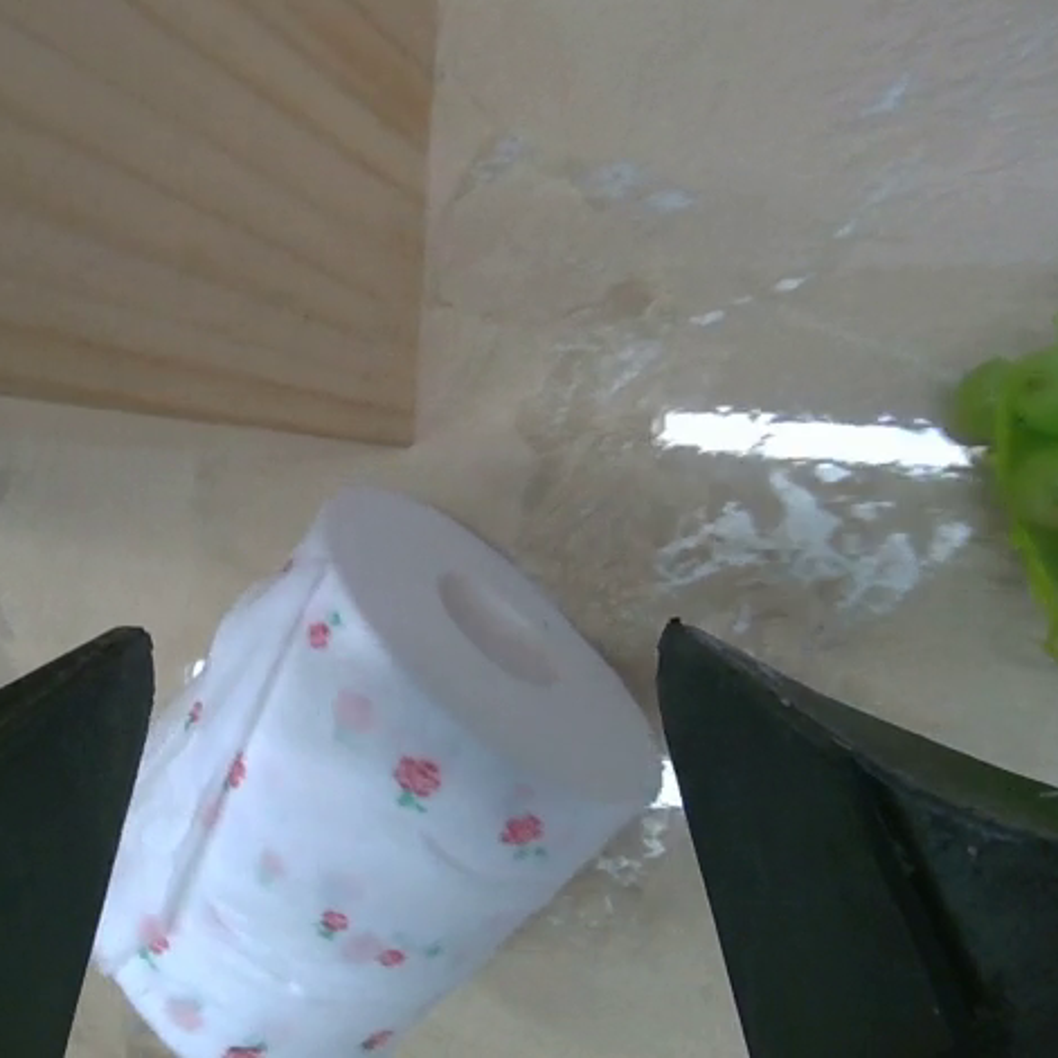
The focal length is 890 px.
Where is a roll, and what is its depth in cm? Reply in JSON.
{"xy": [399, 752], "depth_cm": 17.9}
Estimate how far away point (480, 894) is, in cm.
19.2
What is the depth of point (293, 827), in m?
0.19
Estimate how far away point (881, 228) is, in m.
0.23
